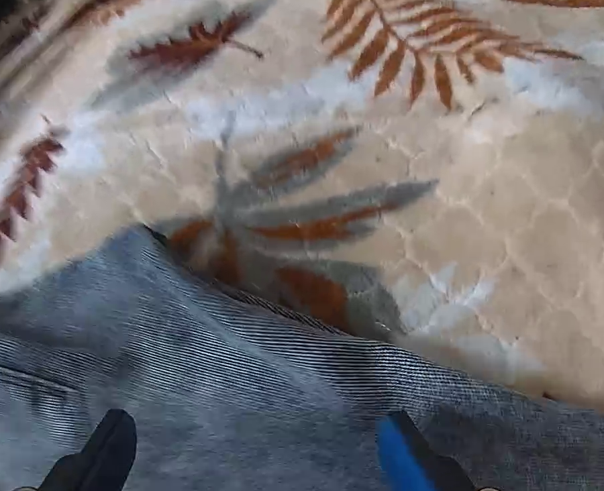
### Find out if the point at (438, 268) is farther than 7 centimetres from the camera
Yes.

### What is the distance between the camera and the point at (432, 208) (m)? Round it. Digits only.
0.17

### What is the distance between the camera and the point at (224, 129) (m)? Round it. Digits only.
0.22

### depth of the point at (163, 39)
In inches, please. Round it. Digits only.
12

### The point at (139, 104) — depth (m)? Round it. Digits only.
0.26

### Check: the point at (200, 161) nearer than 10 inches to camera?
Yes.

